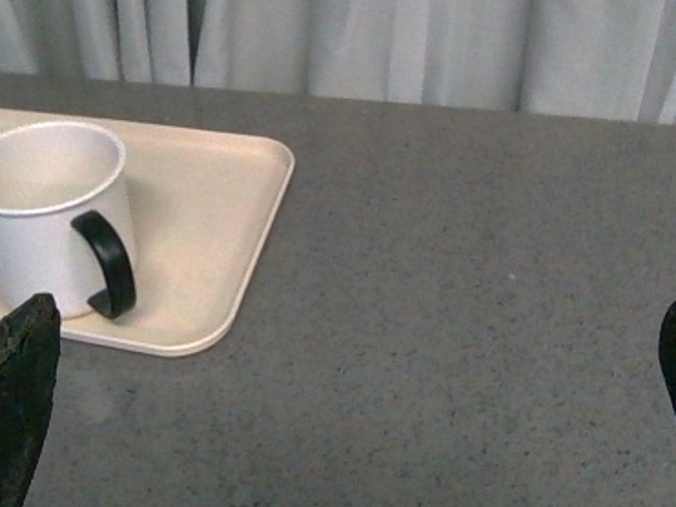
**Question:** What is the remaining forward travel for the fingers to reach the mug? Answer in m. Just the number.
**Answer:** 0.311

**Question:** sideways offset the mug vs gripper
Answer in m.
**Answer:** left: 0.175

